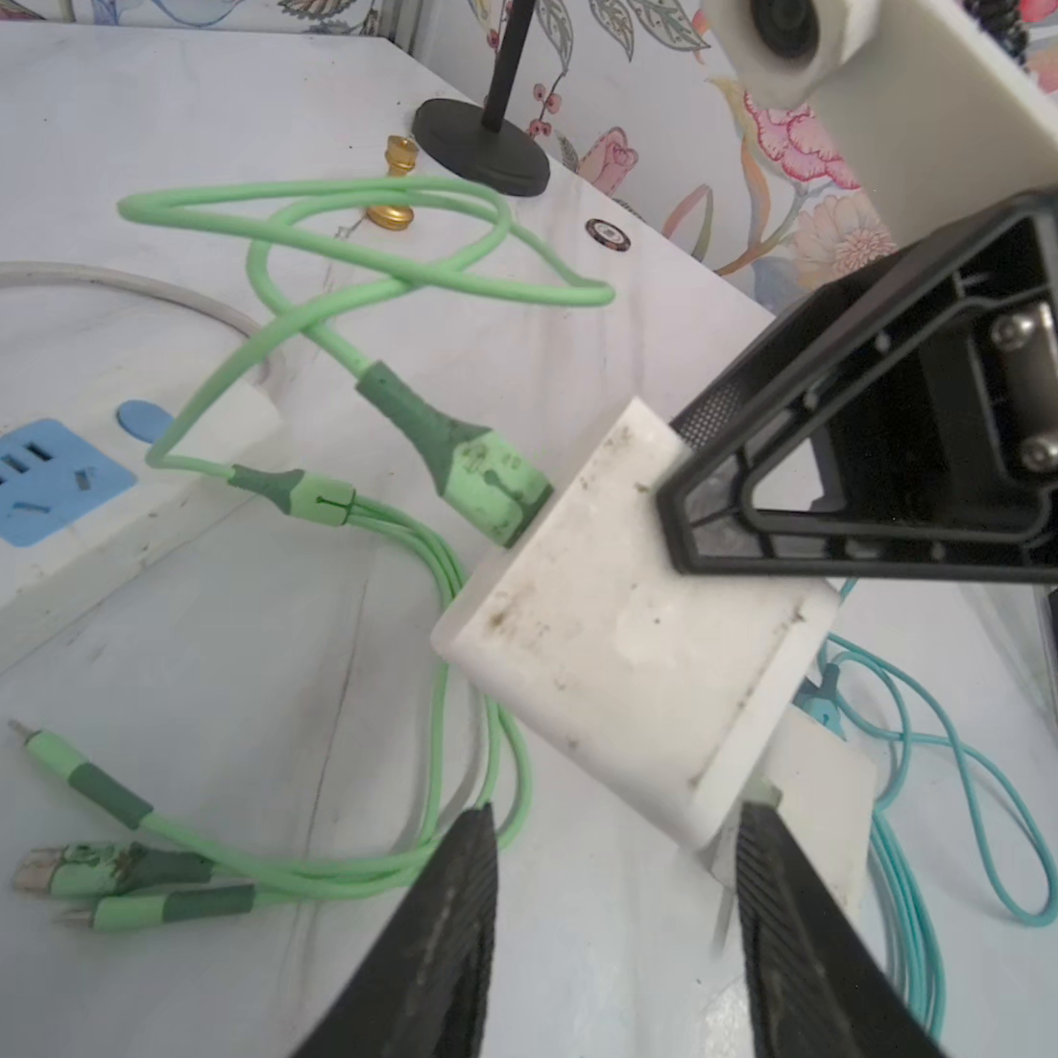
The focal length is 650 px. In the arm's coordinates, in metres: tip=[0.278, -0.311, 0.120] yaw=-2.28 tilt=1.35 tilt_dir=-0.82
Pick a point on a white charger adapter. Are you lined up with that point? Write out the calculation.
White charger adapter: pixel (607, 606)
Going straight down, the gripper lands at: (435, 1024)
Gap right in the image ≈ -0.011 m, ignoring height (the point only appears right of the landing spot because of the viewpoint)
Gap up in the image ≈ 0.026 m
Image right, in the arm's axes = (cos(yaw), sin(yaw)) = (cos(-2.28), sin(-2.28)) = (-0.651, -0.759)
Image up, in the arm's axes = (-sin(yaw), cos(yaw)) = (0.759, -0.651)
Move = gap right * image right + gap up * image up = -0.011 * (-0.651, -0.759) + 0.026 * (0.759, -0.651) = (0.027, -0.009) m
New position = tip + move = (0.278, -0.311) + (0.027, -0.009) = (0.305, -0.320) m
Length of the move = sqrt(0.027^2 + (-0.009)^2) = 0.028 m
Lined up (within 0.02 m)? 0.028 >= 0.02, so no
